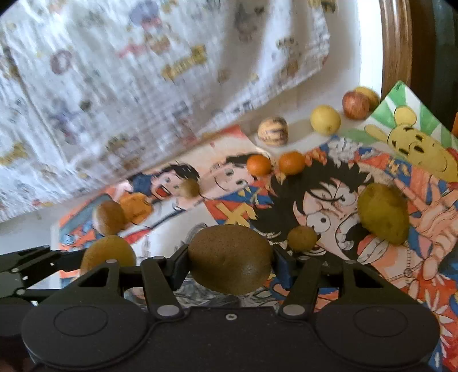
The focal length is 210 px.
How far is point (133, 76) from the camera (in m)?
0.23
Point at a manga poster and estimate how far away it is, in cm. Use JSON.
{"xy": [329, 182], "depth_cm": 27.1}
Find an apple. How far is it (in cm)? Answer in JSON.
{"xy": [355, 104], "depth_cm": 35.8}
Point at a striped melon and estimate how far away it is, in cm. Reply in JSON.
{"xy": [272, 130], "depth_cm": 32.6}
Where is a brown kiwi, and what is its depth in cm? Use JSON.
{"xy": [230, 258], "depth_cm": 11.4}
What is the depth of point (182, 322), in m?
0.05
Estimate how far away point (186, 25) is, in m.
0.21
